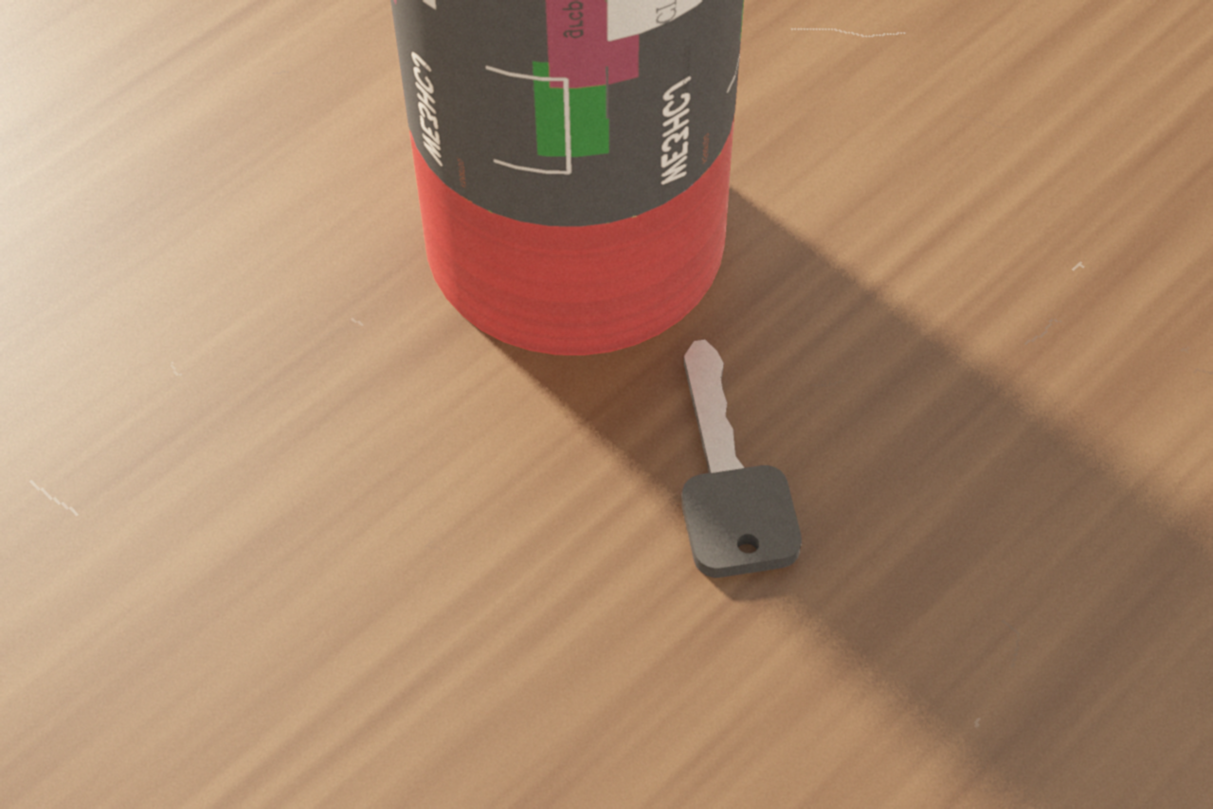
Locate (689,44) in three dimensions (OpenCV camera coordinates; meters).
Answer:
(0.013, -0.057, 0.301)

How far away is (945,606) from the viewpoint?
0.334 m

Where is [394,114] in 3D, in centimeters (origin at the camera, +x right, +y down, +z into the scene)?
(-4.4, -6.1, 39.6)

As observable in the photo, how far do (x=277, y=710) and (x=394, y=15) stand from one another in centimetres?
11.9

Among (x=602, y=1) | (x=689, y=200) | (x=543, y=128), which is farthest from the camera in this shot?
(x=689, y=200)

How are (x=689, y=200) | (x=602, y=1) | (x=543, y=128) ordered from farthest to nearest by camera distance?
(x=689, y=200) > (x=543, y=128) > (x=602, y=1)

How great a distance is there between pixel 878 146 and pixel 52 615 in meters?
0.187

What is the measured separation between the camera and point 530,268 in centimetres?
34.1

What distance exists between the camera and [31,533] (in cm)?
34.2

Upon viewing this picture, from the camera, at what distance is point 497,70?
29.9 cm

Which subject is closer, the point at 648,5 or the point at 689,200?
the point at 648,5

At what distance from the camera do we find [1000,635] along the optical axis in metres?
0.331

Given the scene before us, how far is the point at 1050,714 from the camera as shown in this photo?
323 millimetres

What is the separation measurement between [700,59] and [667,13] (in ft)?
0.057

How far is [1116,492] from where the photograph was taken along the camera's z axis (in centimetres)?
34.6

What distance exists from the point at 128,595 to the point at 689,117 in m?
0.130

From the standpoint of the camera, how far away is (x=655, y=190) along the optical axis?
0.327 m

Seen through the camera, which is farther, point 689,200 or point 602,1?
point 689,200

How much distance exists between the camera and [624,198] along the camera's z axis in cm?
32.5

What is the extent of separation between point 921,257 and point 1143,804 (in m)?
0.117

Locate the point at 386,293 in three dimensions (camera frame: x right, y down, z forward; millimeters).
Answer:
(-43, -22, 371)

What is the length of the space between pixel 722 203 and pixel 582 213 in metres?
0.040
